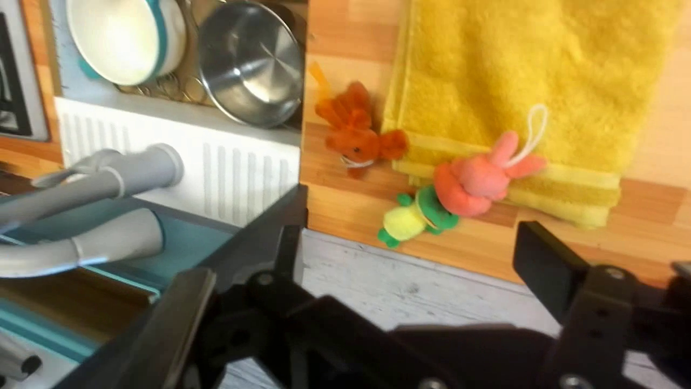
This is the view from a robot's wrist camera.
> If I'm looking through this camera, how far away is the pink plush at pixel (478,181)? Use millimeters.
300 millimeters
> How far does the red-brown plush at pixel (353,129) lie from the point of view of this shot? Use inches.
13.2 inches
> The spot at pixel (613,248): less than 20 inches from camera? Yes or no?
yes
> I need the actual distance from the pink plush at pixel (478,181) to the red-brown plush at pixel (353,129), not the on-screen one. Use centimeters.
11.0 centimeters
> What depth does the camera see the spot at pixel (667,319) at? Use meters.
0.099 meters
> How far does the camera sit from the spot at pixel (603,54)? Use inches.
10.8 inches
